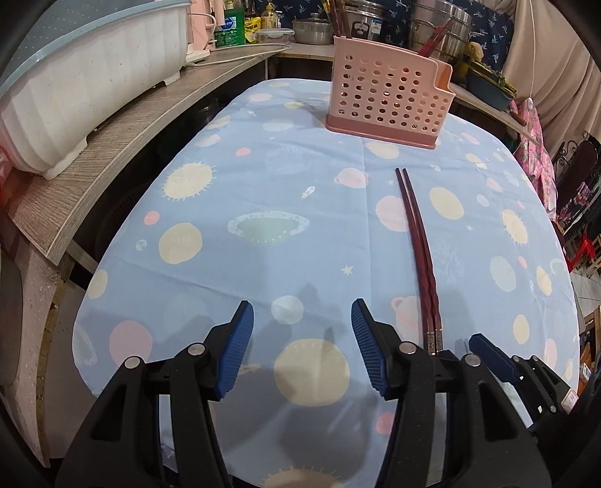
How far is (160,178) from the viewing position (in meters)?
0.248

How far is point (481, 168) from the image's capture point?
0.970ft

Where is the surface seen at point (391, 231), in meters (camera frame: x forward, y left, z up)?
(0.213, -0.088, 0.011)

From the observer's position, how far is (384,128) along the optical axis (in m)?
0.295

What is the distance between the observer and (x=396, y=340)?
8.2cm

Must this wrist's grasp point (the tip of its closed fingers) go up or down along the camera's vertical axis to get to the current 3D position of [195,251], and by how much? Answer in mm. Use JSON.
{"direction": "up", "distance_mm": 27}

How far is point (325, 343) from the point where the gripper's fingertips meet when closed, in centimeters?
4.9

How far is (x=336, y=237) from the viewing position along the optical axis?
207 mm

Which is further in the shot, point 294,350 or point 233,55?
point 233,55

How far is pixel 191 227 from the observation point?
0.207 meters

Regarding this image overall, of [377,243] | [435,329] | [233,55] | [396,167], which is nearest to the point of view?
[435,329]

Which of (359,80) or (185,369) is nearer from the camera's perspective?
(185,369)

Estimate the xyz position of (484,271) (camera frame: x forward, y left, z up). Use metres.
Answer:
(0.190, -0.197, -0.030)

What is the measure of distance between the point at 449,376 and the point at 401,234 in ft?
0.548

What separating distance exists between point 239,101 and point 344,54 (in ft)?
0.773

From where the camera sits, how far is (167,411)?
0.116 metres

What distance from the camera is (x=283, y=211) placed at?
22.1cm

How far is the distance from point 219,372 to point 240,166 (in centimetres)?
23.8

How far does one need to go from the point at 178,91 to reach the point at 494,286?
1.700 feet

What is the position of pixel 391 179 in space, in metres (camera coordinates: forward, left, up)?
(0.255, -0.108, 0.076)

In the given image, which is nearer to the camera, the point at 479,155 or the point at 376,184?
the point at 376,184

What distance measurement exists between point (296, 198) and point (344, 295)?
109 mm

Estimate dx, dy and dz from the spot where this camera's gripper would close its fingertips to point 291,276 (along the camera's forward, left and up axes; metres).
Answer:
(0.054, 0.008, 0.008)

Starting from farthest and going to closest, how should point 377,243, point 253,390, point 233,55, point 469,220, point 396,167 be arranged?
1. point 233,55
2. point 396,167
3. point 469,220
4. point 377,243
5. point 253,390

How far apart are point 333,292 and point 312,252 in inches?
1.58

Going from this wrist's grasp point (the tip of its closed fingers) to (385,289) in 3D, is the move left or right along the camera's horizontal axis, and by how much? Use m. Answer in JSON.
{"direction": "right", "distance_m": 0.070}

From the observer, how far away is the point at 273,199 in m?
0.229
